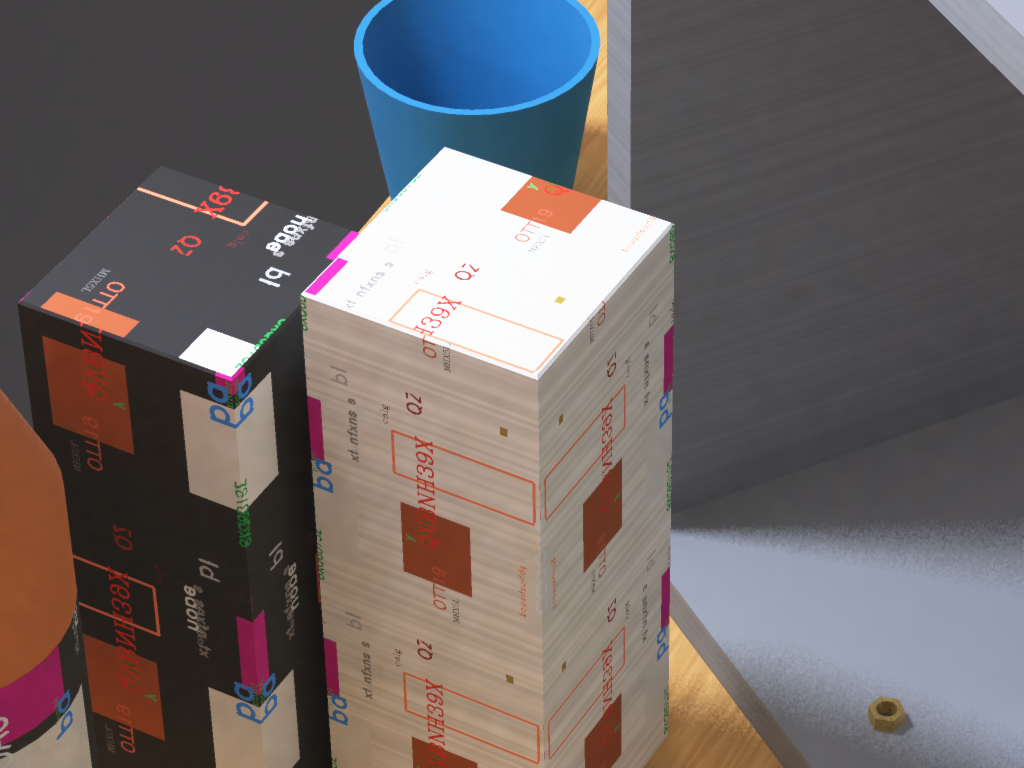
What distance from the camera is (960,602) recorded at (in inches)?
46.59

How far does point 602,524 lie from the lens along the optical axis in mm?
1058

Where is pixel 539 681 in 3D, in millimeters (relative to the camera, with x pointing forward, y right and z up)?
(1057, 8, -82)

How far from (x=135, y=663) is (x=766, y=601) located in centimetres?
20.3

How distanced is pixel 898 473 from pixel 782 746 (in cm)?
12.3

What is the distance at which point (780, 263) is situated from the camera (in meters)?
1.171

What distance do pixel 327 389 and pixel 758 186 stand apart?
181 mm

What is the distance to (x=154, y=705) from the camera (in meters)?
1.119

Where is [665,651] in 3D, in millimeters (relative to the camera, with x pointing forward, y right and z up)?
(1136, 46, -80)

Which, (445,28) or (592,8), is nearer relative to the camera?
(445,28)

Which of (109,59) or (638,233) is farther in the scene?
(109,59)

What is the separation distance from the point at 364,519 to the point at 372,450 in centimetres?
2.7

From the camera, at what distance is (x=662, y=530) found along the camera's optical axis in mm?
1101

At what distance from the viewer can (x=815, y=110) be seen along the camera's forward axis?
113.9 cm

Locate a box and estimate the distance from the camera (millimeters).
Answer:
(189,473), 1047 millimeters

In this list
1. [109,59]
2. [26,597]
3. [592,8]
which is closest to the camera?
[26,597]

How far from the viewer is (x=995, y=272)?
121.7 cm

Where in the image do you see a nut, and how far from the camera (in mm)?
(888, 708), 1146 mm

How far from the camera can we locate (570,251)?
1.025 m
